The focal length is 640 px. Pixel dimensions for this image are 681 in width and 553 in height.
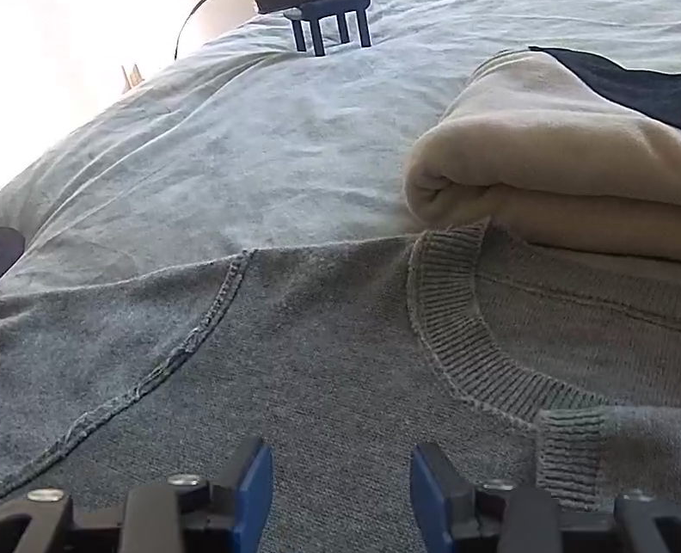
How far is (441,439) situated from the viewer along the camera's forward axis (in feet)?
0.705

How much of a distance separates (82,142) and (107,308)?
274 mm

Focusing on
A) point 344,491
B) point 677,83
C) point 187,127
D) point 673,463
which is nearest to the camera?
point 673,463

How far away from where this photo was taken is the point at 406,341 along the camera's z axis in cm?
25.8

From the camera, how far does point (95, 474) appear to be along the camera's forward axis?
0.771 feet

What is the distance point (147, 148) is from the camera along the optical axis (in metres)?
0.477

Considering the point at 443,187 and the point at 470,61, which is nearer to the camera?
the point at 443,187

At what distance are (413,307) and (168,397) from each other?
111mm

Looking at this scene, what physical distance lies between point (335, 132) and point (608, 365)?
0.900ft

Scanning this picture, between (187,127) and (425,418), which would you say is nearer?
(425,418)

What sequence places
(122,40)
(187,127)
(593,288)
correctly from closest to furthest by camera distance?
(593,288) → (187,127) → (122,40)

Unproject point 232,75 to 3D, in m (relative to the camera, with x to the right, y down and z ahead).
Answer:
(-0.104, -0.195, 0.592)

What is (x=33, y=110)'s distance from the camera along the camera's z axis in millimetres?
1176

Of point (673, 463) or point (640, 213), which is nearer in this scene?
point (673, 463)

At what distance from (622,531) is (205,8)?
170.5cm

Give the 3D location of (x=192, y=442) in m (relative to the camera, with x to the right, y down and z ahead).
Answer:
(-0.058, 0.064, 0.239)

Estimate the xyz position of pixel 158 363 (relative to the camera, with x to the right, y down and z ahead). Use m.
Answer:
(-0.083, 0.039, 0.283)

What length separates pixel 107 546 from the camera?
0.275ft

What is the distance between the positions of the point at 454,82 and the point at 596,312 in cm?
27.8

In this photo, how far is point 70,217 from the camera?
421 millimetres

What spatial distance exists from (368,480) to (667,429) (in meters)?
0.101

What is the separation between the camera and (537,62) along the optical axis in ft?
1.143

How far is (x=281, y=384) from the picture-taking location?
0.254m
